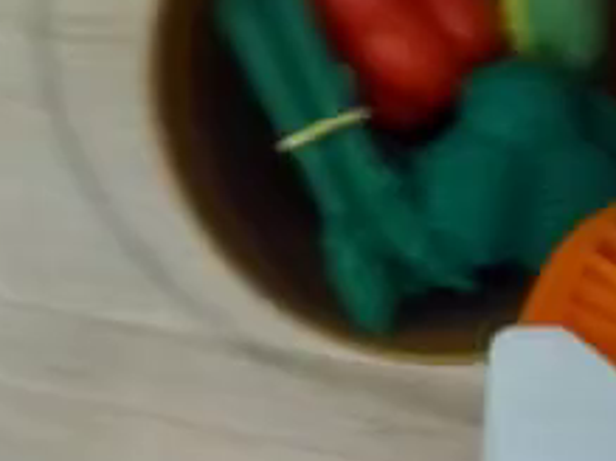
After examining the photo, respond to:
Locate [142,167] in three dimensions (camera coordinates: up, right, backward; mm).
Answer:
(22, -56, -370)

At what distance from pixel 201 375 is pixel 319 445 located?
0.163ft

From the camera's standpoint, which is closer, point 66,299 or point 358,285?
point 358,285

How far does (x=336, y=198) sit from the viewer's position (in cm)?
26.9

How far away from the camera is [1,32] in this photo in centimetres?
37.2

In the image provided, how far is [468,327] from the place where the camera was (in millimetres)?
274

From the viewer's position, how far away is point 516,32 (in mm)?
273

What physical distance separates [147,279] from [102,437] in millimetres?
64

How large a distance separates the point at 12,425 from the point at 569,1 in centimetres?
26.0

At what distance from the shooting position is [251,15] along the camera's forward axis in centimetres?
26.4

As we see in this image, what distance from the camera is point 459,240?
252 mm

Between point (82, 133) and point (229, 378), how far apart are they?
3.93 inches

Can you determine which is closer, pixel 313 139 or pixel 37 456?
pixel 313 139

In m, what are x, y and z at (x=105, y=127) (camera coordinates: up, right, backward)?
(0.035, -0.068, -0.370)

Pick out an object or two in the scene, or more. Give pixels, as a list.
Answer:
- bucket [226, 141]

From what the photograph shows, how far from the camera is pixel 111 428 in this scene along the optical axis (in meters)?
0.392

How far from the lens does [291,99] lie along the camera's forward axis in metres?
0.265
